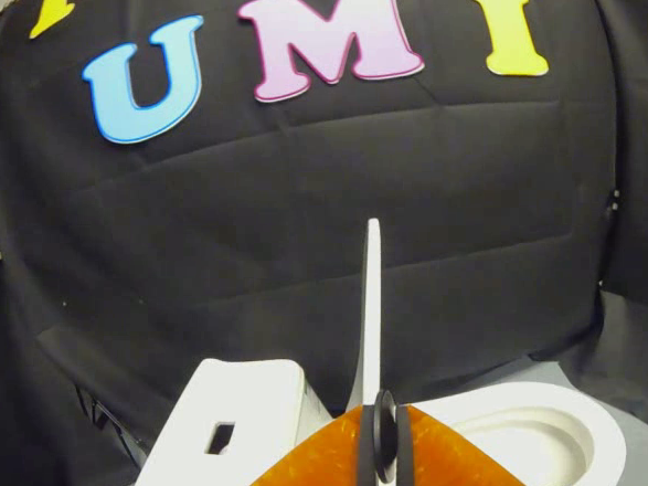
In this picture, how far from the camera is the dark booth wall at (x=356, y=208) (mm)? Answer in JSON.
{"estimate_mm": 816}
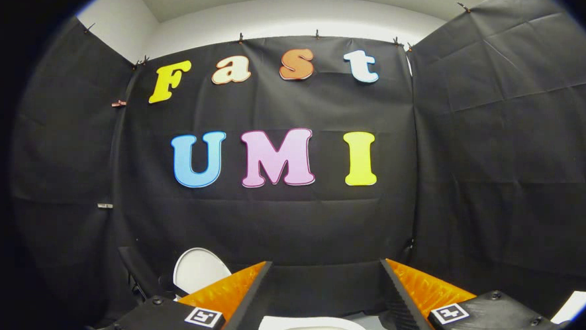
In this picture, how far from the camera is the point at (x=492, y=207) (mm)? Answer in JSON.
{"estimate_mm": 554}
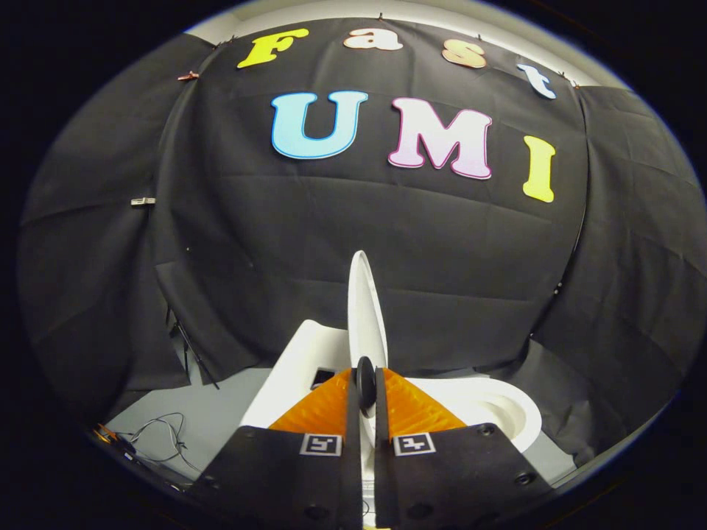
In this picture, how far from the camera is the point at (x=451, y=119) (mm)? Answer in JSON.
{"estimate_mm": 605}
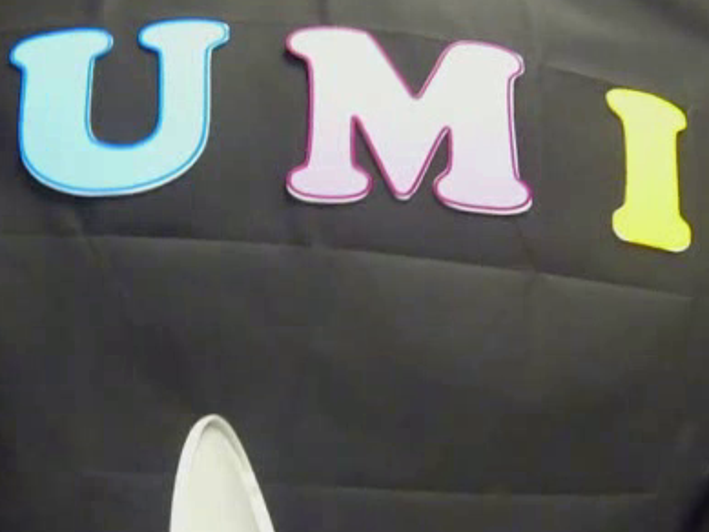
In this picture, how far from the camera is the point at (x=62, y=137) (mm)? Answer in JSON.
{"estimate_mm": 775}
